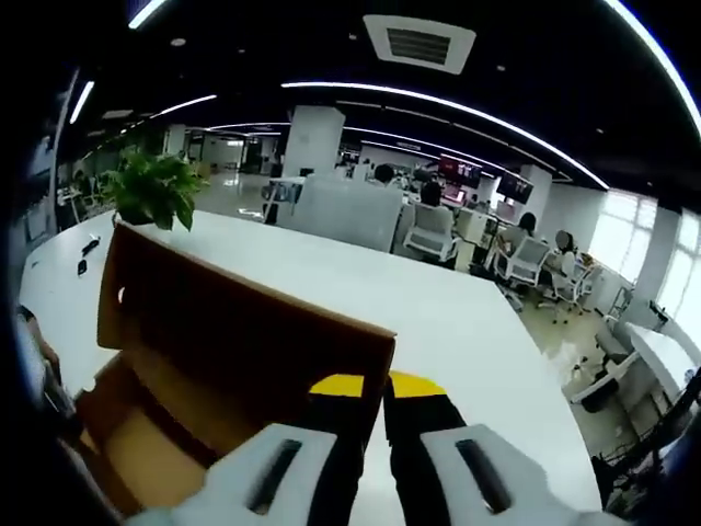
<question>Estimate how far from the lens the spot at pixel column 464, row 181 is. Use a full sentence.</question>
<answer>Relative to the camera, the spot at pixel column 464, row 181 sits at a depth of 286.3 centimetres.</answer>
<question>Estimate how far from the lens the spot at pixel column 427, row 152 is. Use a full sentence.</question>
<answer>Relative to the camera, the spot at pixel column 427, row 152 sits at a depth of 468.4 centimetres.</answer>
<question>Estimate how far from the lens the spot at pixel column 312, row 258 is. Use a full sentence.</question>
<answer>Relative to the camera, the spot at pixel column 312, row 258 sits at a depth of 72.5 centimetres.</answer>
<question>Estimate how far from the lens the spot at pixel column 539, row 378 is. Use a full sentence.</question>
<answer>Relative to the camera, the spot at pixel column 539, row 378 sits at a depth of 37.8 centimetres.</answer>
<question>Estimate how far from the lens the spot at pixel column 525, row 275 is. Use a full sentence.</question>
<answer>Relative to the camera, the spot at pixel column 525, row 275 sits at a depth of 226.2 centimetres.</answer>
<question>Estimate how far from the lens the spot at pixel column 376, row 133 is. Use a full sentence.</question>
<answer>Relative to the camera, the spot at pixel column 376, row 133 sits at a depth of 467.6 centimetres.</answer>
